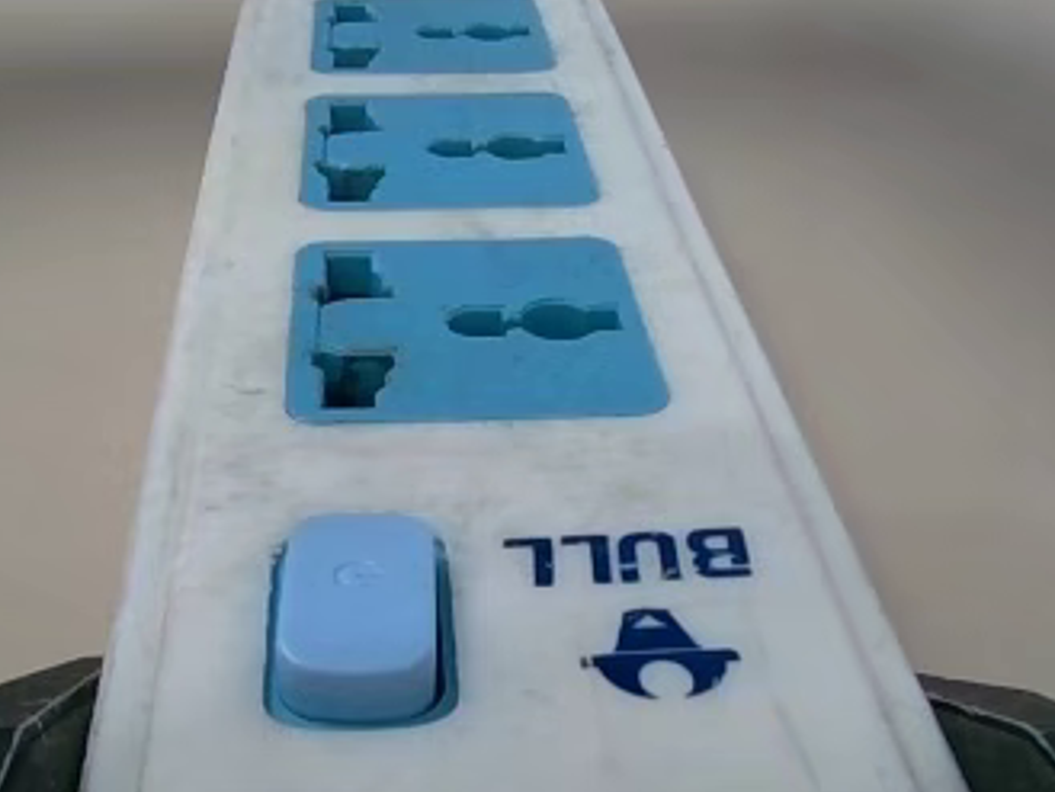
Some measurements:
Input: How wide is the blue switch, so I know how far to open the claw? Use cm. Roughly is fine. Just the number.
Output: 1
Input: the depth at the blue switch? Use cm. Roughly is fine. Just the number.
Output: 8
